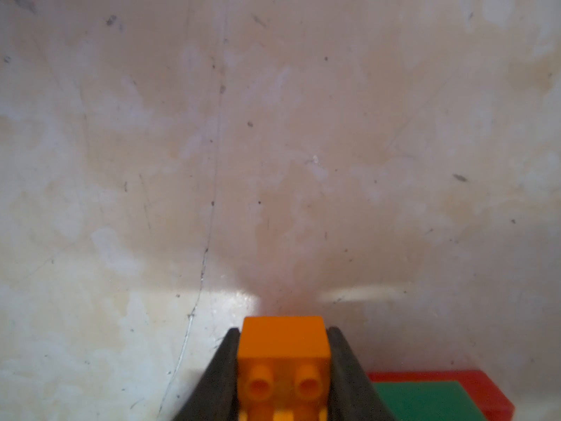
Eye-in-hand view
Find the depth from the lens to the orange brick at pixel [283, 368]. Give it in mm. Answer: 76mm, roughly.
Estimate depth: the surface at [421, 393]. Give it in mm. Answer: I'd say 103mm.
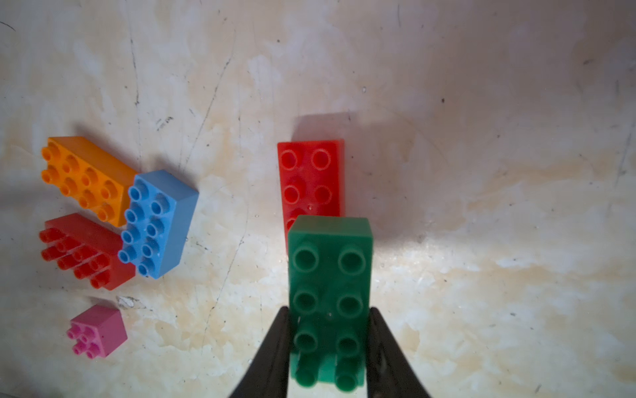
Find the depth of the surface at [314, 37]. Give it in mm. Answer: 118mm, roughly.
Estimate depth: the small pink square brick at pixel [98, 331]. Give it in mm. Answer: I'd say 191mm.
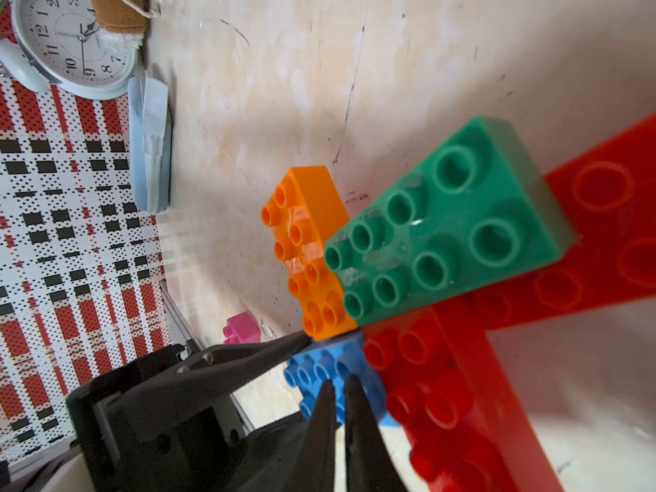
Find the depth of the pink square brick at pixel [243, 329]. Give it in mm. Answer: 260mm, roughly.
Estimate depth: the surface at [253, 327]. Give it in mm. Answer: I'd say 265mm.
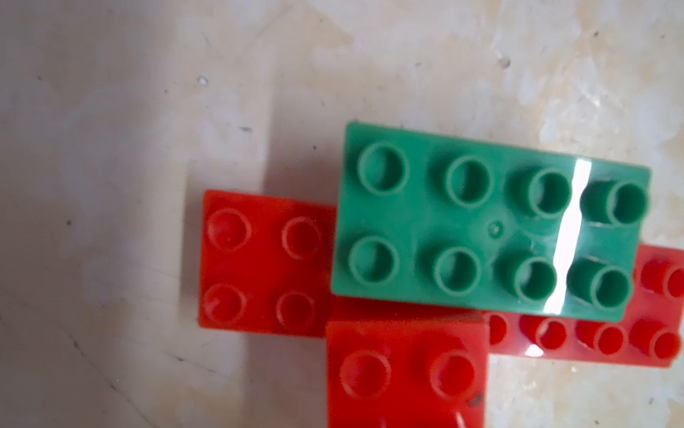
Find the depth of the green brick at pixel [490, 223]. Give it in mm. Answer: 76mm, roughly.
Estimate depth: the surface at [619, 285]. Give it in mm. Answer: I'd say 74mm.
